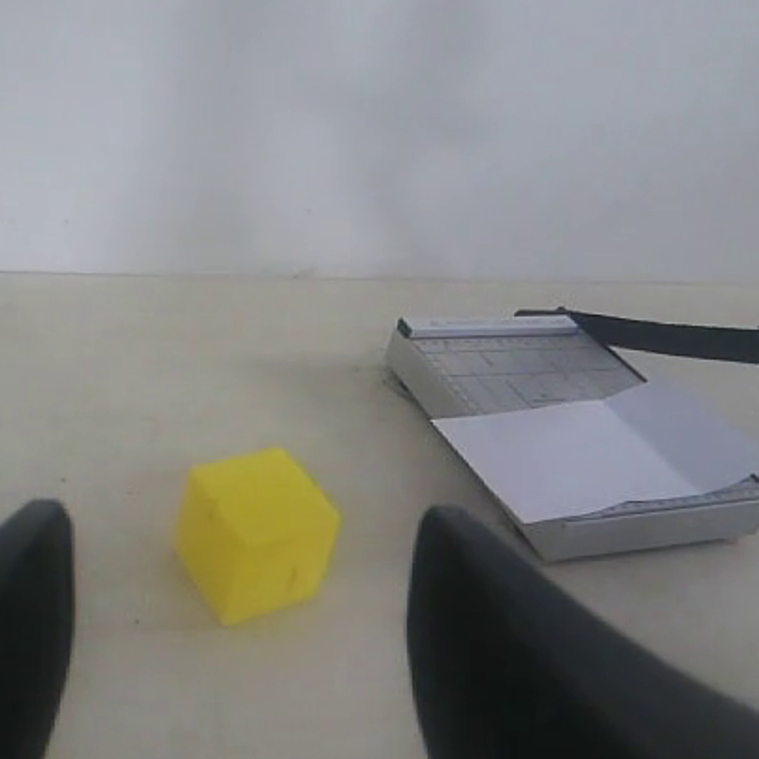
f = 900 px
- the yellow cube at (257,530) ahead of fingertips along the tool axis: 0.294 meters
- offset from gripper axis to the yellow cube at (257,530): right: 0.009 meters and down: 0.171 meters
